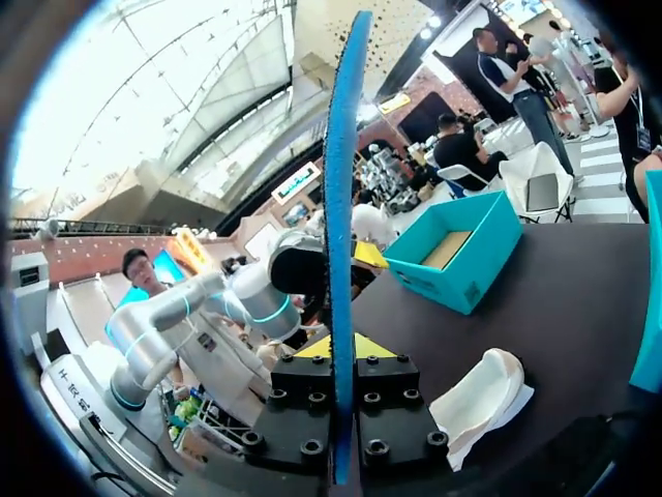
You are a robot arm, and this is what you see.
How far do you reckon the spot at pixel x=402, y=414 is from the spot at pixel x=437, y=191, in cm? 482.3 centimetres
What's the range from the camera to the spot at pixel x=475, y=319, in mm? 404 millimetres
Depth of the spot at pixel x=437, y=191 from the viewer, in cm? 424.6 centimetres
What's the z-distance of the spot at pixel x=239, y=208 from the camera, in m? 6.964 metres
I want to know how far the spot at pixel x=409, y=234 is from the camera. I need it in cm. 76.4 centimetres
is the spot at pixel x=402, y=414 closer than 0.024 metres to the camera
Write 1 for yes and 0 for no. 0
